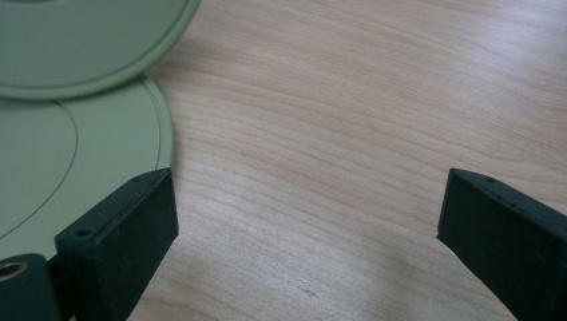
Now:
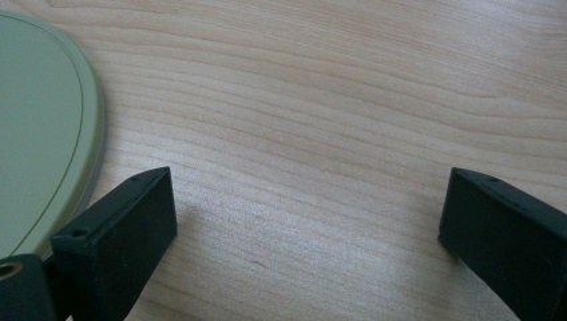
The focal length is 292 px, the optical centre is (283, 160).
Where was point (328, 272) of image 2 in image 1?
[372, 306]
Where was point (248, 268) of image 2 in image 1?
[301, 296]
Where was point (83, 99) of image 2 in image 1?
[160, 132]
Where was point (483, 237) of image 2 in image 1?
on the gripper
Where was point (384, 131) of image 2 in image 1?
[419, 183]
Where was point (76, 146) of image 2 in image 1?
hidden
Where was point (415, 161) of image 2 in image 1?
hidden
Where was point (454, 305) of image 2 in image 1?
out of view
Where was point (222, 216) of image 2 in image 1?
[278, 246]
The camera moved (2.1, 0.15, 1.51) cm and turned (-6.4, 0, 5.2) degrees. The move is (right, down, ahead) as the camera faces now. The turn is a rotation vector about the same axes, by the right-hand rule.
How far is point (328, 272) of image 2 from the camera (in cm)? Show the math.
Match in image 1: (372, 306)
Lens distortion: small
Corrected for the turn = (372, 306) rotated by (6.4, 0, -5.2) degrees = (379, 259)
Shift in x = 379 - 328 = 51 px
Pixels from centre = 379 - 283 = 96 px
Depth = (focal length · move right - pixels from centre · move ahead) / shift = (292 · 2.1 - 96 · 1.51) / 51 = (613.2 - 144.96) / 51 = 468.24 / 51 = 9.2 cm
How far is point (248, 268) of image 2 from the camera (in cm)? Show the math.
Match in image 1: (301, 296)
Lens distortion: small
Corrected for the turn = (301, 296) rotated by (6.4, 0, -5.2) degrees = (311, 256)
Shift in x = 311 - 248 = 63 px
Pixels from centre = 311 - 283 = 28 px
Depth = (focal length · move right - pixels from centre · move ahead) / shift = (292 · 2.1 - 28 · 1.51) / 63 = (613.2 - 42.28) / 63 = 570.92 / 63 = 9.1 cm
